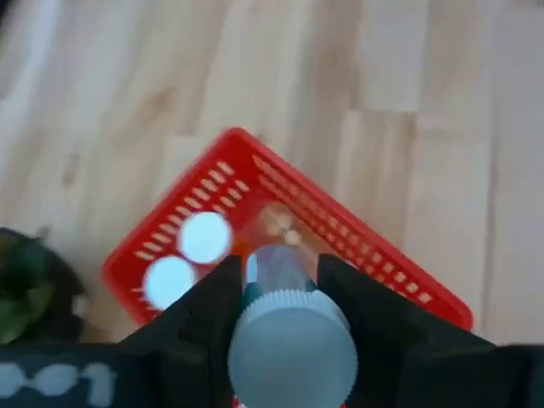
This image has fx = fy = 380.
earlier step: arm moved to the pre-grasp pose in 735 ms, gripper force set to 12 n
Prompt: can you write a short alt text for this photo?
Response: a black gripper holds a pale-capped bottle above a red plastic basket on a light wooden surface.

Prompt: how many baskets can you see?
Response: there's one basket.

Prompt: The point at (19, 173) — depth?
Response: 303 millimeters.

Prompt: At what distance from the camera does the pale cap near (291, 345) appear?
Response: 71 millimeters.

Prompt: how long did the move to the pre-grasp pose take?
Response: it took 735 ms.

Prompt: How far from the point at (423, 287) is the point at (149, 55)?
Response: 290 millimeters.

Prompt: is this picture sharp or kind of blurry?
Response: it's kind of blurry, with soft edges and little fine detail.

